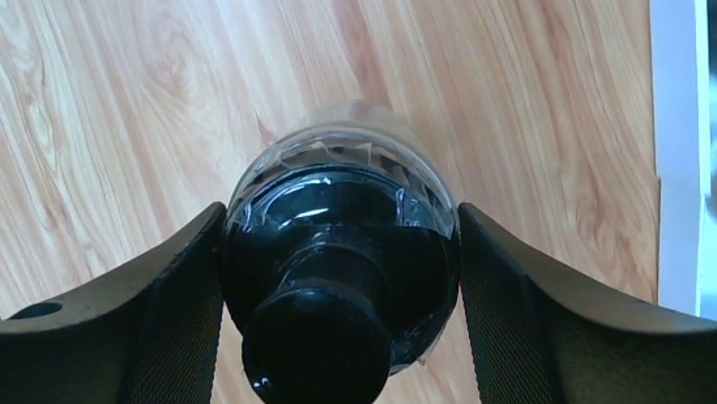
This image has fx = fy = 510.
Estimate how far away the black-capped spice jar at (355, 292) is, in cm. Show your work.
Real span ≈ 6.1 cm
Endpoints: (252, 162), (412, 364)
Apparent span = sqrt((412 - 252)^2 + (364 - 162)^2) = 258 px
Depth = focal length * real span / apparent span = 510 * 6.1 / 258 = 12.1 cm
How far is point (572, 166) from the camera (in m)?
0.28
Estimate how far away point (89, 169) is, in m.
0.29
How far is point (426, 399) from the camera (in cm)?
30.4
